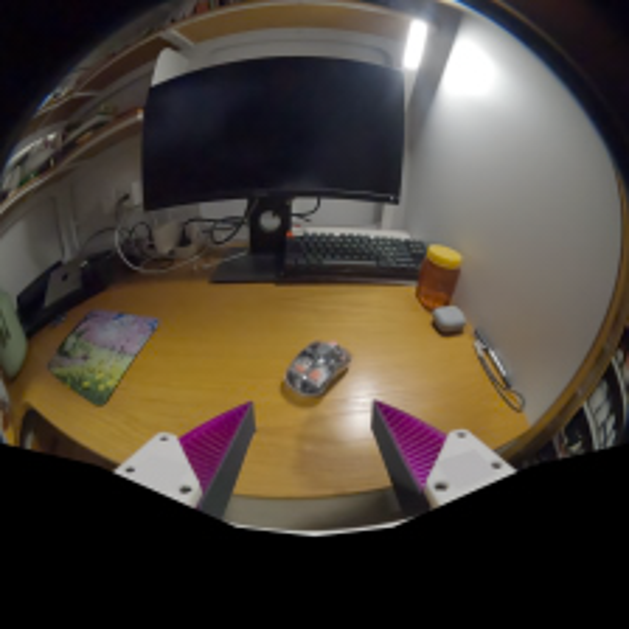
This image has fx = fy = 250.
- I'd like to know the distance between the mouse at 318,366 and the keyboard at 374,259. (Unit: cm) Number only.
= 31.3
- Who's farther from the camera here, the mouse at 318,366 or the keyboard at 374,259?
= keyboard
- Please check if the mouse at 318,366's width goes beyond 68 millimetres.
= nope
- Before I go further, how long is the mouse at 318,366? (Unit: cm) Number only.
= 8.1
